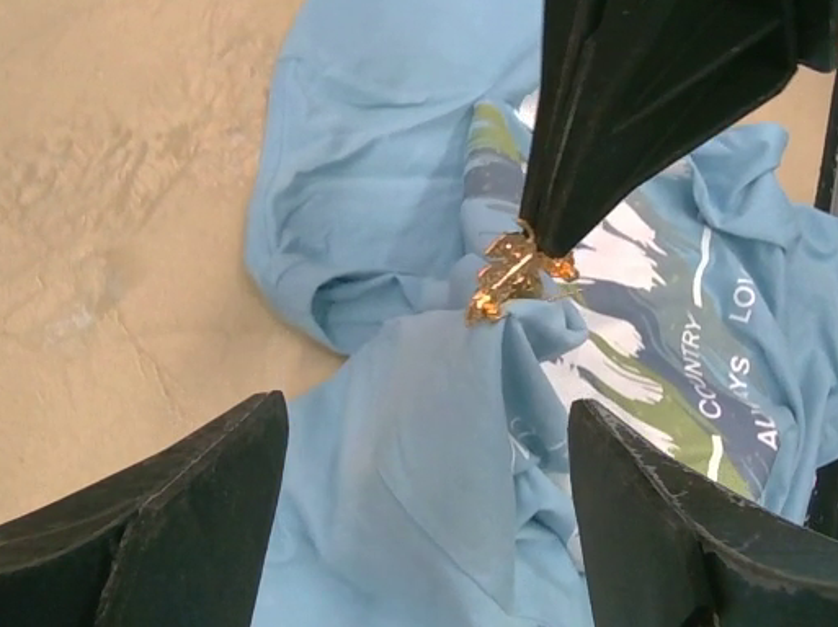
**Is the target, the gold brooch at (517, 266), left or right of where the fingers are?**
Right

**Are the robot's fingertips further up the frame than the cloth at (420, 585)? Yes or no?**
Yes

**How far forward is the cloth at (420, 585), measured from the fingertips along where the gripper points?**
1.7 cm

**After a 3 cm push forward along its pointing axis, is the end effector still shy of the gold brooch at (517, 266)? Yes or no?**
Yes

